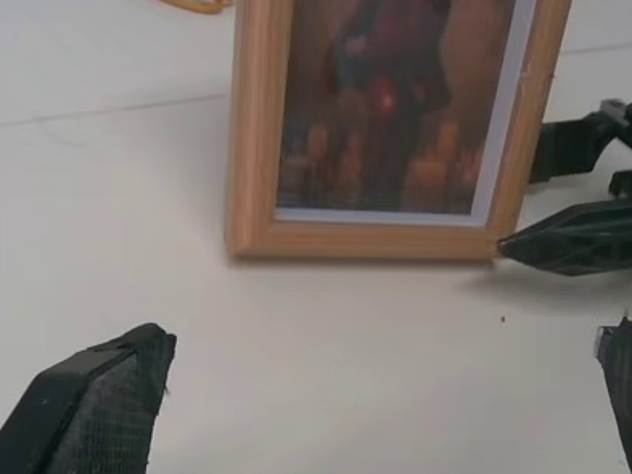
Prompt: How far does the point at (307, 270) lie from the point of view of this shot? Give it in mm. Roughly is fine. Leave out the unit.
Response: 273

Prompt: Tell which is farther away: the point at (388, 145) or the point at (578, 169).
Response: point at (578, 169)

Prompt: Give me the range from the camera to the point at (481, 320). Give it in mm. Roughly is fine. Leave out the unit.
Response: 273

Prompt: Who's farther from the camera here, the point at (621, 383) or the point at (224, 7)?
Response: point at (224, 7)

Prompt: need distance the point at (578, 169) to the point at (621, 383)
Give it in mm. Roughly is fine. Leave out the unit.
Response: 255

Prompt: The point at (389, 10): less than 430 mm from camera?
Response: yes

